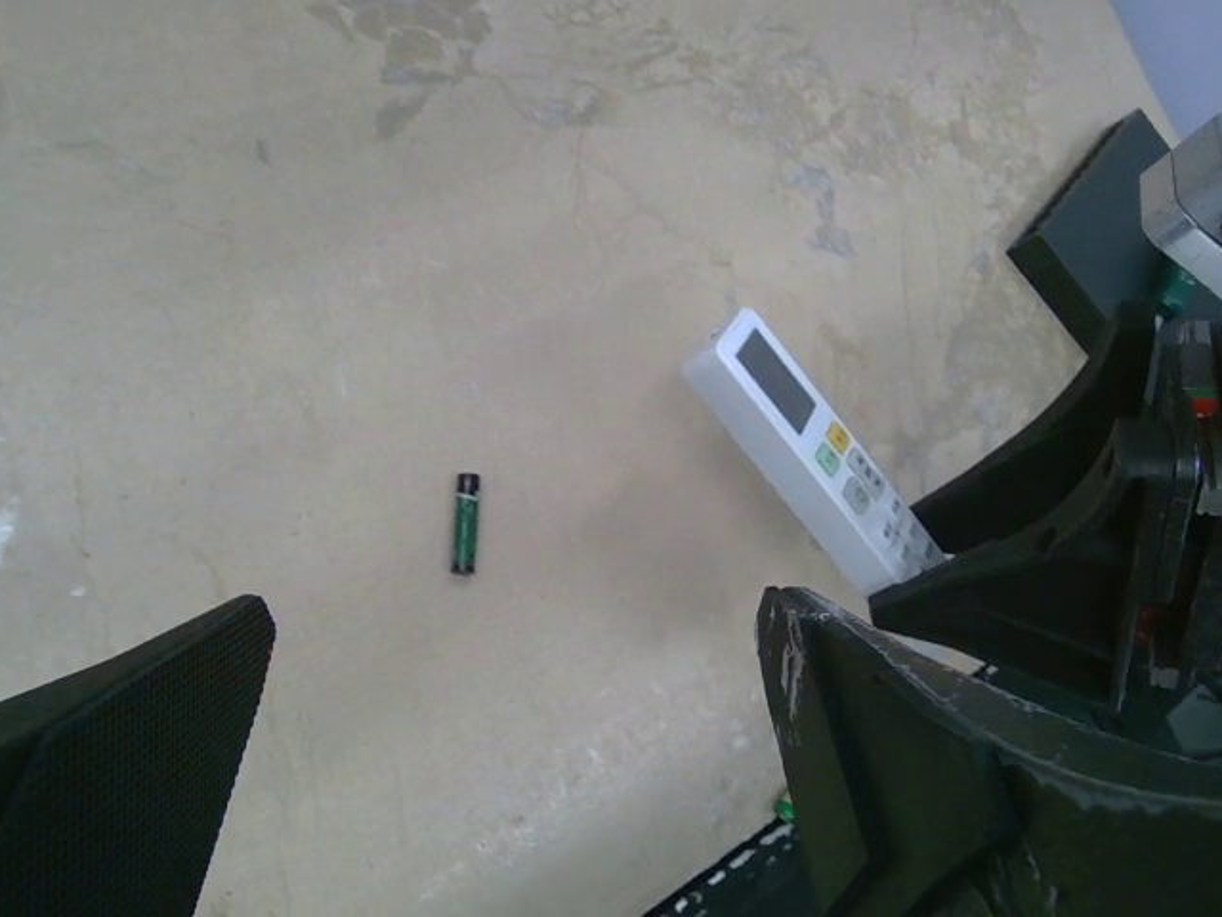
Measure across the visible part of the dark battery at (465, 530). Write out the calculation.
True span ≈ 4.3 cm
Edges: (463, 574), (469, 473)
Span in pixels = √((469 − 463)² + (574 − 473)²) = 101 px
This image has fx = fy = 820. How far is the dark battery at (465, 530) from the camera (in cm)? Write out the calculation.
Distance from the camera = focal length × true span / span in pixels = 820 × 4.3 / 101 = 34.9 cm
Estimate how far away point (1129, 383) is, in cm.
25.7
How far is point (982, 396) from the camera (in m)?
0.480
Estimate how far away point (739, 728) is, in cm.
38.3
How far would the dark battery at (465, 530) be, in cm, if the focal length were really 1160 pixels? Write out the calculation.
Distance from the camera = focal length × true span / span in pixels = 1160 × 4.3 / 101 = 49.4 cm
